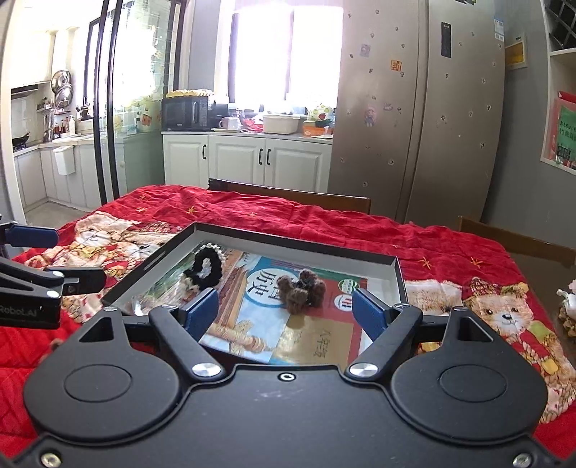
Q1. What's the camera's distance to the black-and-white ruffled scrunchie near (205,265) in centimetres?
A1. Around 34.6 centimetres.

Q2. Which sits further from the lens, the red quilted bear-print cloth near (324,216) or the colourful printed book near (288,324)?
A2. the red quilted bear-print cloth

Q3. The tall silver fridge near (414,108) or the shallow black rectangular cardboard box near (288,239), which one's closer?
A3. The shallow black rectangular cardboard box is closer.

Q4. how far away is pixel (120,101) from the camera in this shot
(Unit: centimetres)
A4. Maybe 153.5 centimetres.

Q5. Tell me the distance between the camera and the fuzzy brown knitted scrunchie near (301,290). (Unit: centimetres)
A5. 29.0 centimetres, roughly.

Q6. Pixel (261,52) and pixel (85,103): which of them is farther from the lens?
A6. Pixel (85,103), I'd say.

